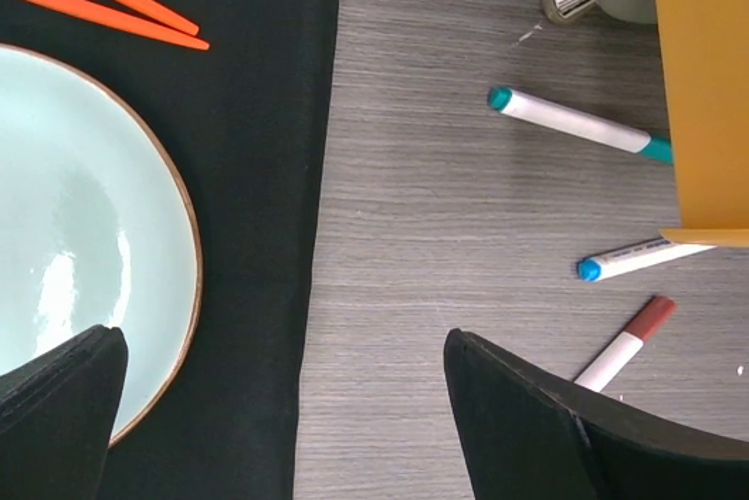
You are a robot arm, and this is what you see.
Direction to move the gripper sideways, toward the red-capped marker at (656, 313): right.
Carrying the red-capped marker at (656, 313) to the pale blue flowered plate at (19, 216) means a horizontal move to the left in the frame.
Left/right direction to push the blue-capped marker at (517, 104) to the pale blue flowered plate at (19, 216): left.
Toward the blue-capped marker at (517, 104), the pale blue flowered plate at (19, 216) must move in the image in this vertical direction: up.
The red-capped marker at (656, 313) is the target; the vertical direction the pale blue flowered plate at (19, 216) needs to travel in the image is down.
